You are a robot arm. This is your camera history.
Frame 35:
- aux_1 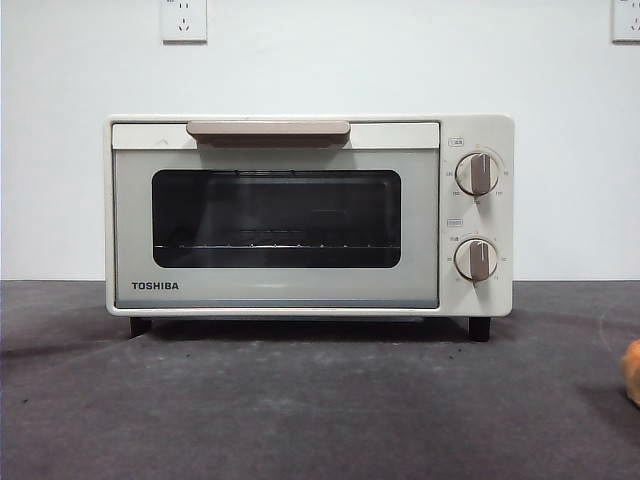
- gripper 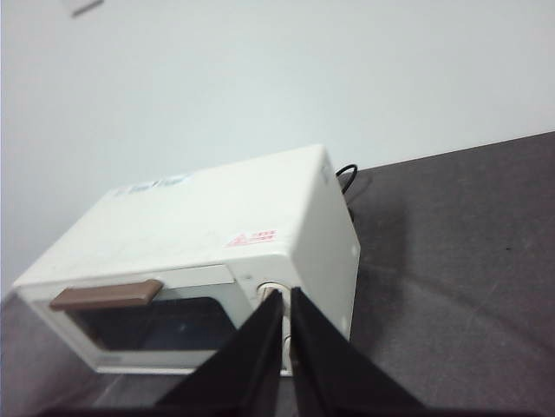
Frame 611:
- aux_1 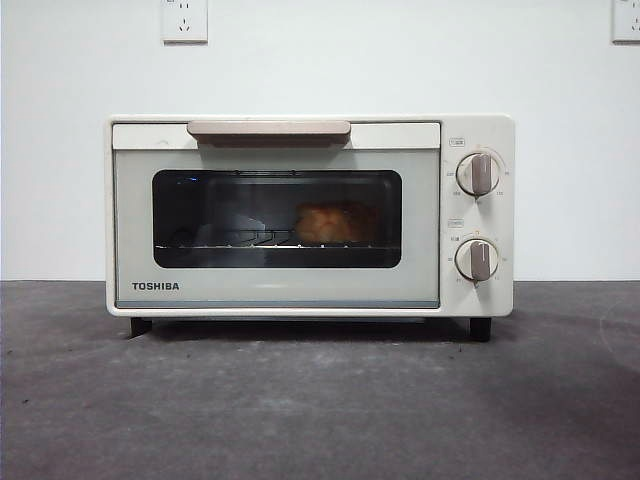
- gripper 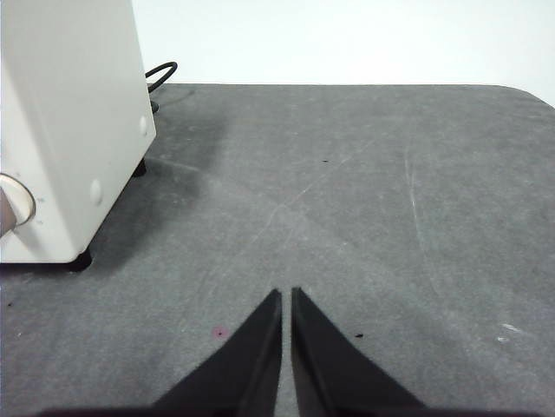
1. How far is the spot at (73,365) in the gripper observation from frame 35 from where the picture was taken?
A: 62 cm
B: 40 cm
A
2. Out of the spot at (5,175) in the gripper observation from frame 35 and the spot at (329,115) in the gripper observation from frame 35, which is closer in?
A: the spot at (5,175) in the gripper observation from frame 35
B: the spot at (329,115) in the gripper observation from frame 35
B
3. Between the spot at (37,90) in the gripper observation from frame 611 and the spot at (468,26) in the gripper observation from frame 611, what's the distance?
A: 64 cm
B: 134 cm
A
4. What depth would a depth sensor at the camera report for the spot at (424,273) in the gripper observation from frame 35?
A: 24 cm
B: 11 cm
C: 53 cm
C
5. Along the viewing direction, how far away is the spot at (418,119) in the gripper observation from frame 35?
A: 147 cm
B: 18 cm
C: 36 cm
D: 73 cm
D
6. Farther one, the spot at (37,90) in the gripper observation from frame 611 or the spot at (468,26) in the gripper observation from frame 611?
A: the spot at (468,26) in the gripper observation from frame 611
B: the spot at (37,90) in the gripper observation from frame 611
A
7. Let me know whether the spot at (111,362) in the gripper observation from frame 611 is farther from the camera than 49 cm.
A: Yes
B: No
B
